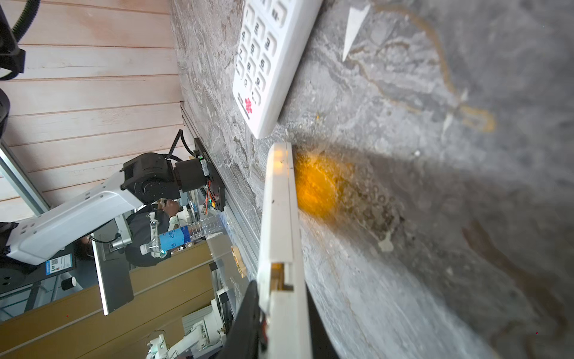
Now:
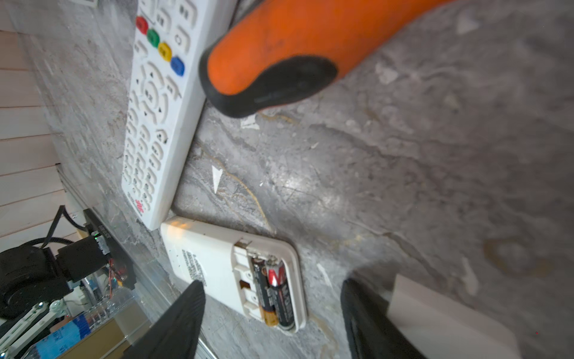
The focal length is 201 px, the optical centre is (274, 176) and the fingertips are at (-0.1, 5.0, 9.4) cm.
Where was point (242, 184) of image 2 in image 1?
[406, 17]
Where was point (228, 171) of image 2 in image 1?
[380, 4]
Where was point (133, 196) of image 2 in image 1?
[243, 95]
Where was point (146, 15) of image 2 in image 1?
out of view
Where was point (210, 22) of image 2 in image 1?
out of view
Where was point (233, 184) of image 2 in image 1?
[385, 25]
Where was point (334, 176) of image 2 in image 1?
out of view
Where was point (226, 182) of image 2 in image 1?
[371, 27]
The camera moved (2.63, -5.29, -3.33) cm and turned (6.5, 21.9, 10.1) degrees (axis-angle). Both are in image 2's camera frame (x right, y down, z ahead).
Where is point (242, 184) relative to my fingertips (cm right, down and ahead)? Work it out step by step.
In image 1: (406, 17)
Lens distortion: small
With the camera's turn undone = (406, 17) rotated by (-6.5, -21.9, -10.1) degrees = (288, 57)
Shift in y = 57 - 184 = -127 px
Pixels from centre = 57 - 176 = -119 px
Depth = (focal length * move down - pixels from centre * move ahead) / shift = (201 * (-5.29) - (-119) * (-3.33)) / (-127) = (-1063.29 - 396.27) / (-127) = -1459.56 / (-127) = 11.5 cm
Right of the camera = (x - centre x) * depth / focal length = (242 - 274) * 11.5 / 201 = -1.8 cm
Down from the camera = (y - centre y) * depth / focal length = (184 - 176) * 11.5 / 201 = 0.5 cm
Offset = (right, down, depth) - fingertips = (-1.8, 0.5, 11.5) - (-0.1, 5.0, 9.4) = (-1.7, -4.5, 2.1) cm
Would closing now pinch that exact spot? no
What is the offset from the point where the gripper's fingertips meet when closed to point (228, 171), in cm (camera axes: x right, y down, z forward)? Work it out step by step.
In image 1: (380, 4)
Lens distortion: small
With the camera's turn undone = (380, 4) rotated by (-6.5, -21.9, -10.1) degrees = (267, 45)
Shift in y = 45 - 171 = -126 px
Pixels from centre = 45 - 176 = -131 px
Depth = (focal length * move down - pixels from centre * move ahead) / shift = (201 * (-5.29) - (-131) * (-3.33)) / (-126) = (-1063.29 - 436.23) / (-126) = -1499.52 / (-126) = 11.9 cm
Right of the camera = (x - centre x) * depth / focal length = (228 - 274) * 11.9 / 201 = -2.7 cm
Down from the camera = (y - centre y) * depth / focal length = (171 - 176) * 11.9 / 201 = -0.3 cm
Offset = (right, down, depth) - fingertips = (-2.7, -0.3, 11.9) - (-0.1, 5.0, 9.4) = (-2.6, -5.3, 2.5) cm
Would closing now pinch that exact spot? no
